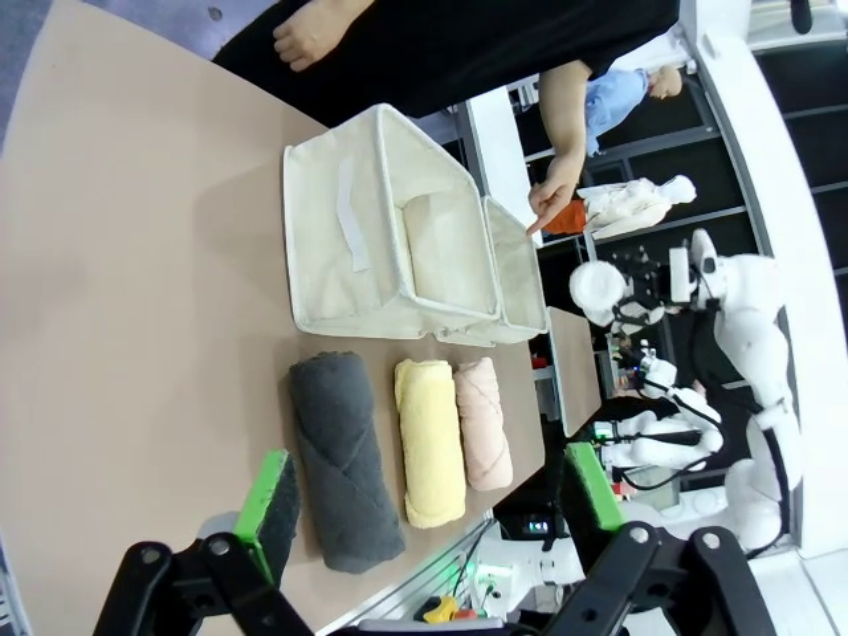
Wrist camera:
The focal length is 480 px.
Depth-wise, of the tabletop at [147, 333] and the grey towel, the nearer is the tabletop.
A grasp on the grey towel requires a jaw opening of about 7 centimeters.
